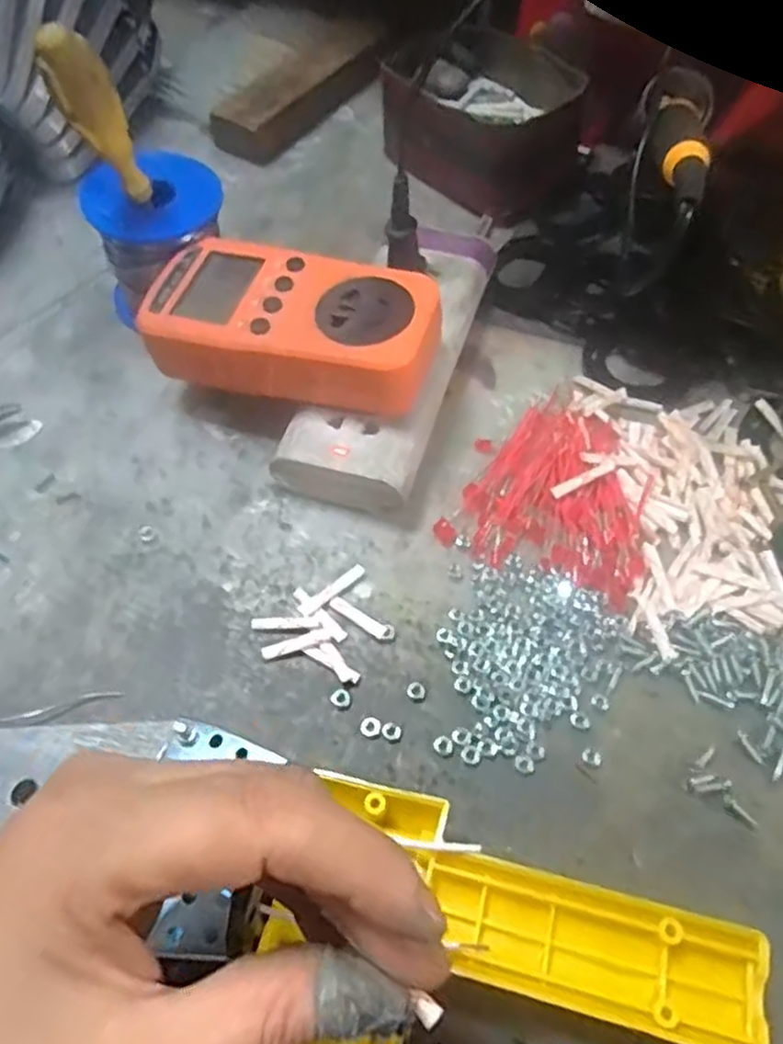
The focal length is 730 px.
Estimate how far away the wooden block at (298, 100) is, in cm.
49.0
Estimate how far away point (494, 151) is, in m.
0.423
